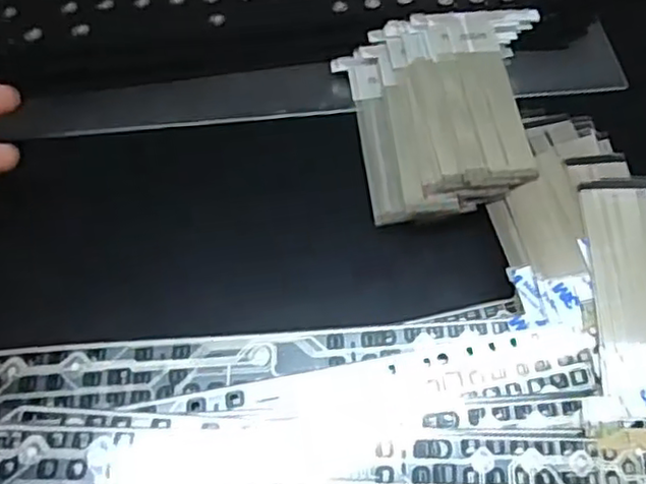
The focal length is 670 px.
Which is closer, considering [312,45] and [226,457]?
[226,457]

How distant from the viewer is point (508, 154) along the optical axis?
332 millimetres

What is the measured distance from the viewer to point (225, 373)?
0.287 m

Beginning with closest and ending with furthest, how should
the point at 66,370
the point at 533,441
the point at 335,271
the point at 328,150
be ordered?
the point at 533,441
the point at 66,370
the point at 335,271
the point at 328,150

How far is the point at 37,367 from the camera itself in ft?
0.969

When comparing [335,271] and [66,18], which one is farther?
[66,18]

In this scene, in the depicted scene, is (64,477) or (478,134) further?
(478,134)

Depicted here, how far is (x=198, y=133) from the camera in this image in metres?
0.378

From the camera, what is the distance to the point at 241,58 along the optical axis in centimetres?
39.0

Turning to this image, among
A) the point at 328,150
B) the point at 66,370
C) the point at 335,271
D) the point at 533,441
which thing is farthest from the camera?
the point at 328,150

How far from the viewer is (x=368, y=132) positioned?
1.203 ft

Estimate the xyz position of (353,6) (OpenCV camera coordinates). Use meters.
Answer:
(0.019, -0.138, 0.390)

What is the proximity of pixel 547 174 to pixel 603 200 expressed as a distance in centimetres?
3.3

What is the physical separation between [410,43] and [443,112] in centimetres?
5.2

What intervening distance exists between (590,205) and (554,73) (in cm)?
13.2

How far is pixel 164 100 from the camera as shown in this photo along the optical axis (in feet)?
1.280

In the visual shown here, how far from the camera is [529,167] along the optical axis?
0.330 metres

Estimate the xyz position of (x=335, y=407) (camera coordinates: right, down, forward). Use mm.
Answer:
(6, 64, 268)

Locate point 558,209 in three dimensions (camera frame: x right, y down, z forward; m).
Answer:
(0.112, -0.015, 0.307)

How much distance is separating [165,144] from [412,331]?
6.79 inches

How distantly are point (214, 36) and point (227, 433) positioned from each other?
9.04 inches

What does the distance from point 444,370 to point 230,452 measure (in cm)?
8.6

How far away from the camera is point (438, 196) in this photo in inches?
12.87
